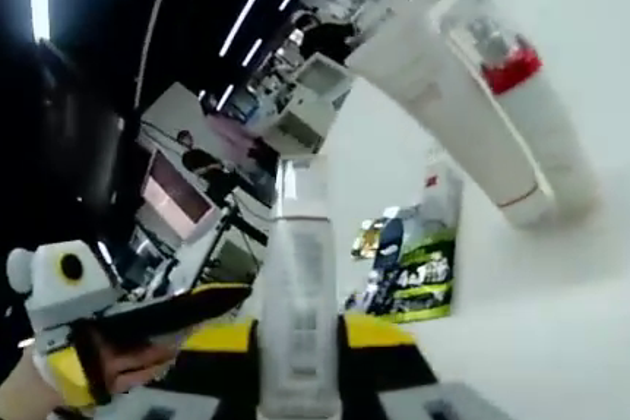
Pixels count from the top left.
Quick one: is the small white tube at (298, 321) under 1.3 cm wide? (Y/N)
N
Give the depth of the small white tube at (298, 321) relative to the camera. In centimetres, please.
9.9 cm
